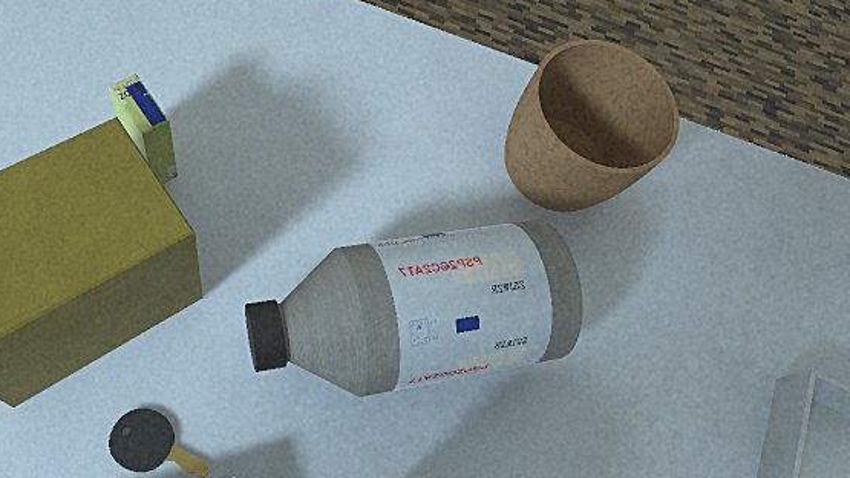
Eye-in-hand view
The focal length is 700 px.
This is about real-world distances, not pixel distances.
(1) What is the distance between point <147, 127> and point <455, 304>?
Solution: 155 mm
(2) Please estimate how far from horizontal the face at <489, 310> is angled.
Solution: 23 deg
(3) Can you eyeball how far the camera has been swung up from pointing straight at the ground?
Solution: 28 deg
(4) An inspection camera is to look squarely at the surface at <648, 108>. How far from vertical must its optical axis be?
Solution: 88 deg
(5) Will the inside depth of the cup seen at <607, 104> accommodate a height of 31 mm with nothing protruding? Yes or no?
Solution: Yes
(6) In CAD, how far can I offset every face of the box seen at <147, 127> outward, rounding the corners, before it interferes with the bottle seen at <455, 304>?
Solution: 86 mm
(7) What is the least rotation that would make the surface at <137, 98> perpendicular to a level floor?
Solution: 90 deg
